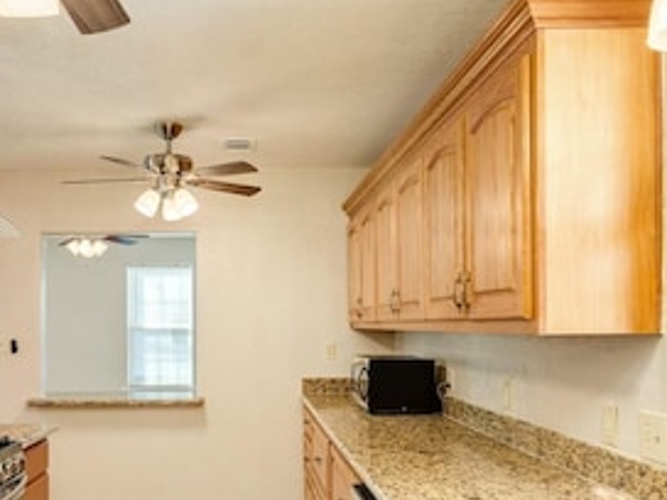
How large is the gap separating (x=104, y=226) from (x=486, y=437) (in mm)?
2903

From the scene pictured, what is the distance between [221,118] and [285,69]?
2.41 feet

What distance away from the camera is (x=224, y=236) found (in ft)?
15.2

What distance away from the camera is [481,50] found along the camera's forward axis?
6.78 ft

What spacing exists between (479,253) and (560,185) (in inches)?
15.8

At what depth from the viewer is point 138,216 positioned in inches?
180

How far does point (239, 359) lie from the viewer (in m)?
4.55

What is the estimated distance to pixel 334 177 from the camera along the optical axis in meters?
4.78

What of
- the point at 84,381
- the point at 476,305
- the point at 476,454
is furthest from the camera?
the point at 84,381

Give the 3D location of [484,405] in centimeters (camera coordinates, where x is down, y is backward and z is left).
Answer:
(72, -314, -67)

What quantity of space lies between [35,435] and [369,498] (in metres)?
1.63

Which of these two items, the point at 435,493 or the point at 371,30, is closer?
the point at 435,493

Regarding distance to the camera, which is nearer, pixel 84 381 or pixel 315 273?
pixel 315 273

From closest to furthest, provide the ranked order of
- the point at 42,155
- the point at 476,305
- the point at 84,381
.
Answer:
1. the point at 476,305
2. the point at 42,155
3. the point at 84,381

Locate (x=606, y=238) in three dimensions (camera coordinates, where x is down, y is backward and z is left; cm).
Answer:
(-2, -182, -67)

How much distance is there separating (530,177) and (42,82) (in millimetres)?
2270

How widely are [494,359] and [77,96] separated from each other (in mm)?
2297

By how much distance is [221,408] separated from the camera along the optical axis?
14.8 ft

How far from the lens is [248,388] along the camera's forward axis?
454 centimetres

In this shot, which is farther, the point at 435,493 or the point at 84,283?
the point at 84,283

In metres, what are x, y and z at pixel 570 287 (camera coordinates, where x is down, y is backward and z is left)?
(0.10, -1.78, -0.58)

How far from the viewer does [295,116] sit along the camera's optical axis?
144 inches

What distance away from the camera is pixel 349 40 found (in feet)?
9.09
